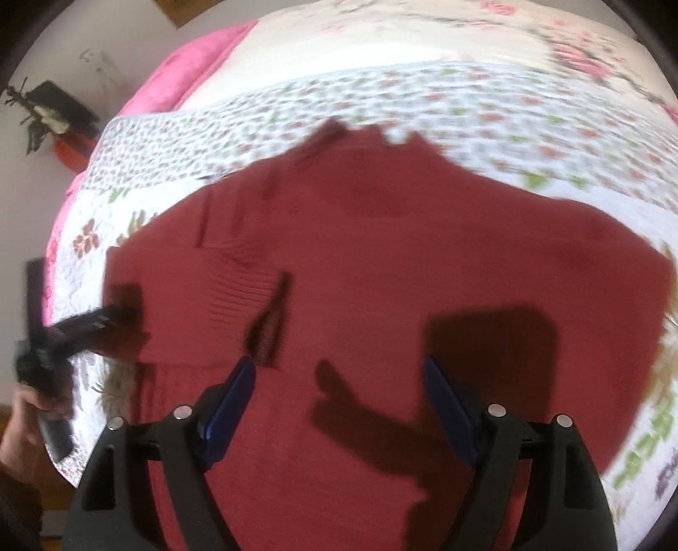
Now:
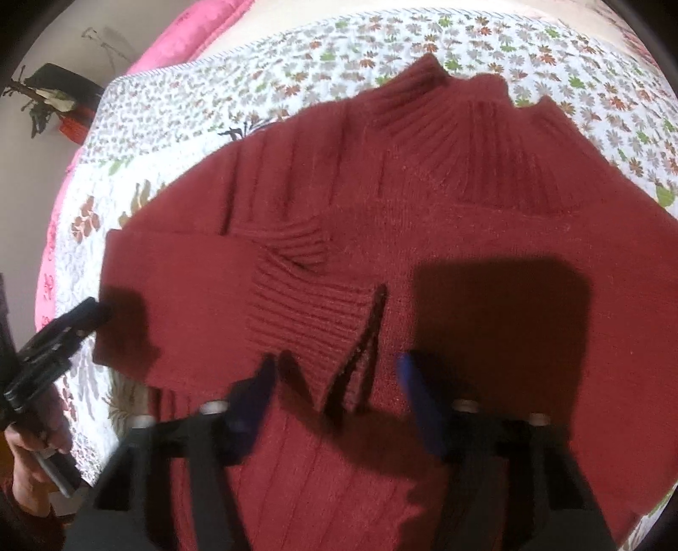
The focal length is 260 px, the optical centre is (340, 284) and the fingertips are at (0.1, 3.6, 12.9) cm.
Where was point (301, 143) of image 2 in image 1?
[250, 186]
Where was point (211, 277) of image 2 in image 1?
[188, 275]
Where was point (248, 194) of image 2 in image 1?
[215, 221]
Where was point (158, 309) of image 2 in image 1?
[148, 305]
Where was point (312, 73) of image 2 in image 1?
[261, 134]
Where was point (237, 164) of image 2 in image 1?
[208, 202]
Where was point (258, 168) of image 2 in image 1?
[222, 204]
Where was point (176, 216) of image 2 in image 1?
[164, 238]
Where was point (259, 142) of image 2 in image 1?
[223, 186]
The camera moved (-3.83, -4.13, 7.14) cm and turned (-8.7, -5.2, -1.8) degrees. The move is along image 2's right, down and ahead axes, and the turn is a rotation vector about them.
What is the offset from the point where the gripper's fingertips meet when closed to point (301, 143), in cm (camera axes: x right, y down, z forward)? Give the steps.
Match in image 1: (250, 186)
Lens distortion: too large to triangulate
Depth by eye ≈ 13.4 cm
Right of the camera ≈ -2.3 cm
Down from the camera ≈ -8.2 cm
From the fingertips = (right, down, depth) − fingertips = (-2.3, -8.2, 13.4) − (0.1, 3.6, 12.9) = (-2.4, -11.8, 0.5) cm
Between the fingers? no
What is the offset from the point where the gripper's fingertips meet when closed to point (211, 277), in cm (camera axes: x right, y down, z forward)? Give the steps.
Match in image 1: (188, 275)
Lens distortion: large, but it mostly cancels out here
Corrected for the turn = (188, 275) rotated by (8.7, 5.2, 1.8) degrees = (217, 232)
Shift in y = 232 − 277 = -45 px
Pixels from centre = 232 − 284 = -52 px
Depth = (focal length × move down − pixels from centre × move ahead) / shift = (260 × (-4.13) − (-52) × 7.14) / (-45) = (-1073.8 − (-371.28)) / (-45) = -702.52 / (-45) = 15.6 cm
Right of the camera ≈ -8.6 cm
Down from the camera ≈ -0.4 cm
From the fingertips = (right, down, depth) − fingertips = (-8.6, -0.4, 15.6) − (0.1, 3.6, 12.9) = (-8.7, -4.0, 2.7) cm
Between the fingers? no
